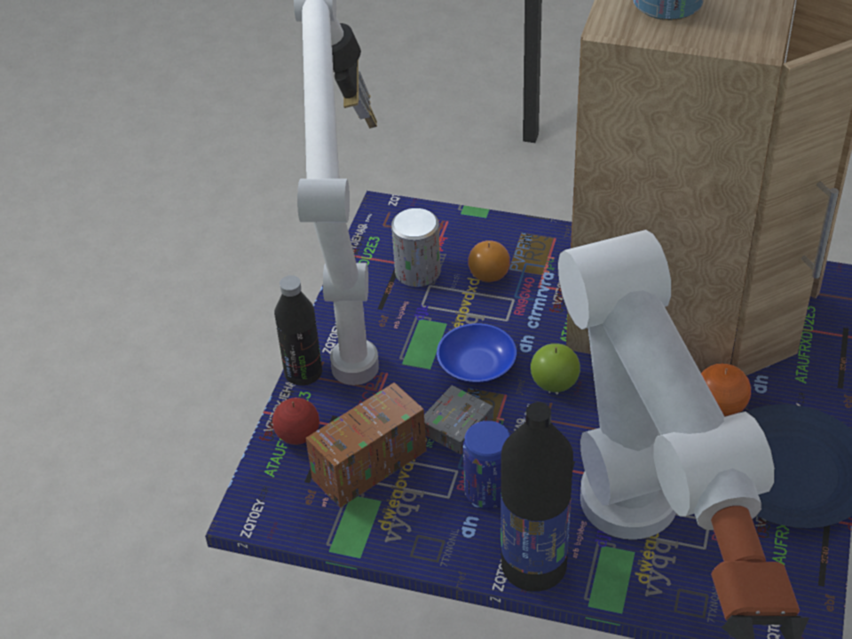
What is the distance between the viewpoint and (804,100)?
1737 millimetres

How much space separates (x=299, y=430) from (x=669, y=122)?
672 mm

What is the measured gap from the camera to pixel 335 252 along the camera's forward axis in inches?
73.17

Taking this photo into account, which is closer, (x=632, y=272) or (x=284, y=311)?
(x=632, y=272)

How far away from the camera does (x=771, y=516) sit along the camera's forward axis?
6.202 feet

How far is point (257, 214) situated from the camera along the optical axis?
12.002 feet

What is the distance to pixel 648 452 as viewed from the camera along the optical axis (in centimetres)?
182.4

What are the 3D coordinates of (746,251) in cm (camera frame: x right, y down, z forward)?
(43.7, -9.3, 190.8)

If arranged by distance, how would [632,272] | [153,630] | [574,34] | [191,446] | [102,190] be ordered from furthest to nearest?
[574,34], [102,190], [191,446], [153,630], [632,272]

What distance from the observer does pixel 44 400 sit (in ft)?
10.586

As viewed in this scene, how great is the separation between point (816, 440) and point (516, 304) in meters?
0.508

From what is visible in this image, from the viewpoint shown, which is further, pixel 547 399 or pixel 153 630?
pixel 153 630

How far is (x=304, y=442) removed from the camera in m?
2.018

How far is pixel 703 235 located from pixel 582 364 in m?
0.314

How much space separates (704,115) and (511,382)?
0.532 metres

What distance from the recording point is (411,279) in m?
2.239

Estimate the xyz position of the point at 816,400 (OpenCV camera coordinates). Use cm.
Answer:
(57.2, 11.9, 205.5)
